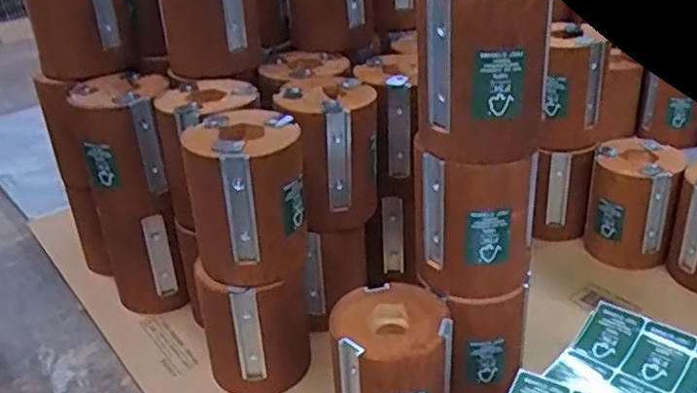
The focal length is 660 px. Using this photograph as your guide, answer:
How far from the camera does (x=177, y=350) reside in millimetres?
553

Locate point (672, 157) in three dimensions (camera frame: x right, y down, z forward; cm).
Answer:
(30.4, -3.7, 61.6)

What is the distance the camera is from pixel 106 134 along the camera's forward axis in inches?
22.38

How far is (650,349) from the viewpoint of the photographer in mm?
432

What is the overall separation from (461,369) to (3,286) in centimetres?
49.1

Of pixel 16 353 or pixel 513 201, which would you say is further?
pixel 16 353

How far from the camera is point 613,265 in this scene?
24.95 inches

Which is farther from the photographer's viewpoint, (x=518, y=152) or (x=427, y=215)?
(x=427, y=215)

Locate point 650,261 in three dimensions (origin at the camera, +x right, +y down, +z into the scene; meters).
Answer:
(0.286, 0.061, 0.618)

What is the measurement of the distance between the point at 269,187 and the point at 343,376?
0.133 meters

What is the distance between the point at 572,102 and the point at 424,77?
0.265m

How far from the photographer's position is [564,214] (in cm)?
66.3

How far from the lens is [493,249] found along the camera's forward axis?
42.6 centimetres

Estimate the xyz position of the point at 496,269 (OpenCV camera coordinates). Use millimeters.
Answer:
(98, 49, 435)

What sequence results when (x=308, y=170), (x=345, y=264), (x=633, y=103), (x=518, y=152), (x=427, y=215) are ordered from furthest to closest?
1. (x=633, y=103)
2. (x=345, y=264)
3. (x=308, y=170)
4. (x=427, y=215)
5. (x=518, y=152)

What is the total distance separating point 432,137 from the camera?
0.413 meters

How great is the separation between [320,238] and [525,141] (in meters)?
0.200

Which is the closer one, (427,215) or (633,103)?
(427,215)

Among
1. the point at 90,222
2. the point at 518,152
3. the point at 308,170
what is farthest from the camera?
the point at 90,222

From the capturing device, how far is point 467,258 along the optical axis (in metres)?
0.430

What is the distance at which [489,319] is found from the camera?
448 millimetres

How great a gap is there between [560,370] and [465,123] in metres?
0.182

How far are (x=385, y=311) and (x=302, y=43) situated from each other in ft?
0.945
